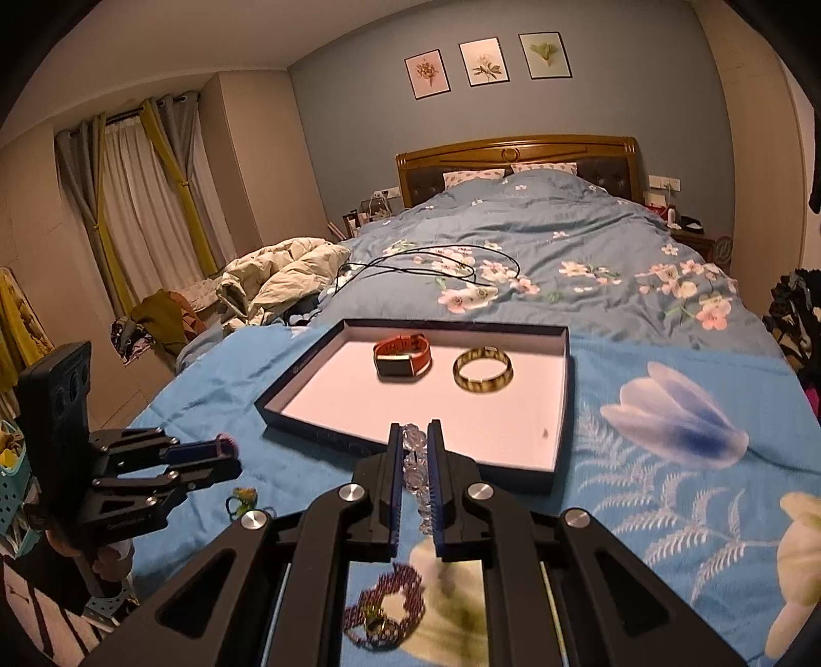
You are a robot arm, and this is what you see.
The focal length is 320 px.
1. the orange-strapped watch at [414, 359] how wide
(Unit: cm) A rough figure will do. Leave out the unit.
6
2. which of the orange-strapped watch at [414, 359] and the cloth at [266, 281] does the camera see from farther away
cloth
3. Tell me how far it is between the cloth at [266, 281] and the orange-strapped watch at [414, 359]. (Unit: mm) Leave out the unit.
815
